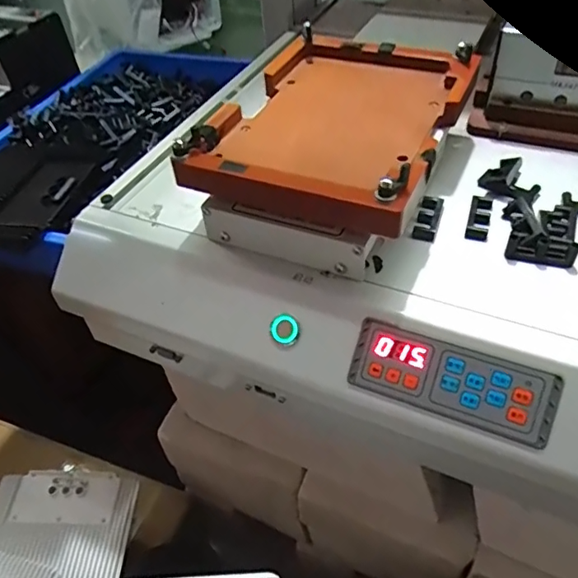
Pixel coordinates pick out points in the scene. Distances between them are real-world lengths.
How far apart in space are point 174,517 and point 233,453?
6.10 inches

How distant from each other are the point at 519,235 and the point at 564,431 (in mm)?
128

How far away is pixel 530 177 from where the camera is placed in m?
0.407

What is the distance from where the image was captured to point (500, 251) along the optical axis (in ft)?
1.174

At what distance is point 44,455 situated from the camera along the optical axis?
2.742ft

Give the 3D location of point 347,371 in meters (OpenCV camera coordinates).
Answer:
(0.036, 0.052, 0.329)

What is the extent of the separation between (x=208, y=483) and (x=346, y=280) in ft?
1.617

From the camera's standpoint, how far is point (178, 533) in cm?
75.0

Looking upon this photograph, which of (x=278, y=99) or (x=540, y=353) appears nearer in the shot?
(x=540, y=353)

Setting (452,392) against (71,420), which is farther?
(71,420)

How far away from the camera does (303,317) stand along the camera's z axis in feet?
1.138

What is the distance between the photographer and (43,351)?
1.016 m

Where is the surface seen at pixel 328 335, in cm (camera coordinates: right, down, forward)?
(2.5, 3.0, 33.8)

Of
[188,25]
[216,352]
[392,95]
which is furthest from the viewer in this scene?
[188,25]

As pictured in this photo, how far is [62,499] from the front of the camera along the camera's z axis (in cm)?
69.0

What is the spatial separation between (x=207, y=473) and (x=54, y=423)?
556mm

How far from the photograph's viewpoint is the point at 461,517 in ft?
1.833

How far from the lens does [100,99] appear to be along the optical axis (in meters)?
0.722

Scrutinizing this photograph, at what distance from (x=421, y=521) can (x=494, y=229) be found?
34.9cm

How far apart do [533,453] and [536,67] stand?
1.022ft

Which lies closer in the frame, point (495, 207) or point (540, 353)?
point (540, 353)

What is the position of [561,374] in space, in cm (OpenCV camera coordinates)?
(15.2, 4.7, 29.2)

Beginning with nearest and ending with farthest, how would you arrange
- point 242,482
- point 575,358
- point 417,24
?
point 575,358 → point 417,24 → point 242,482
